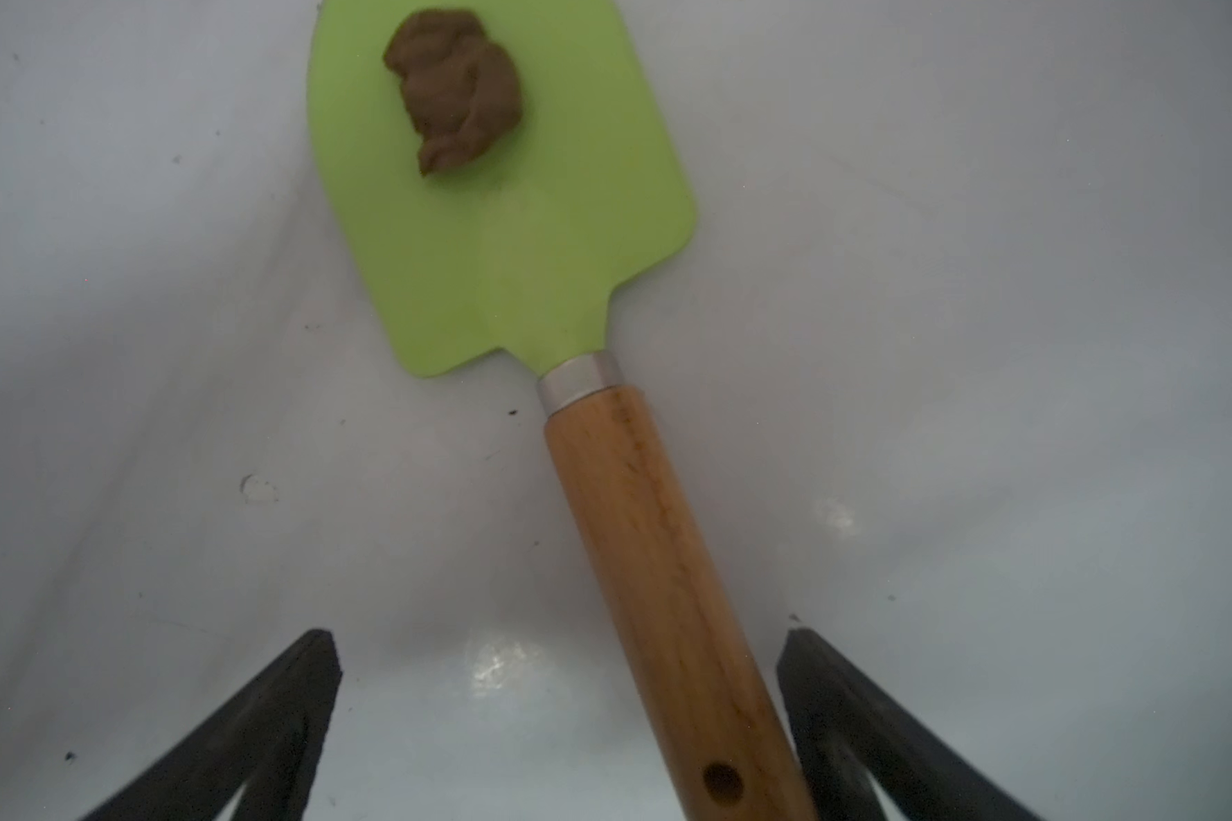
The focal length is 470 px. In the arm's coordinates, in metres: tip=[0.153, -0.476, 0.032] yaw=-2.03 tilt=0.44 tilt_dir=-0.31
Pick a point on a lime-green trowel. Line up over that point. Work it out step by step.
Lime-green trowel: at (495, 251)
Going straight down, the gripper lands at: (566, 618)
Error right in the picture ≈ -0.015 m
Error up in the picture ≈ 0.081 m
Picture right, in the arm's axes = (cos(yaw), sin(yaw)) = (cos(-2.03), sin(-2.03)) = (-0.443, -0.896)
Picture up, in the arm's axes = (-sin(yaw), cos(yaw)) = (0.896, -0.443)
Move = error right × picture right + error up × picture up = -0.015 × (-0.443, -0.896) + 0.081 × (0.896, -0.443) = (0.079, -0.022) m
Goal = tip + move = (0.153, -0.476) + (0.079, -0.022) = (0.232, -0.498) m
Length of the move = √(0.079² + (-0.022)²) = 0.082 m
Already lined up (within 0.02 m)? 0.082 ≥ 0.02, so no
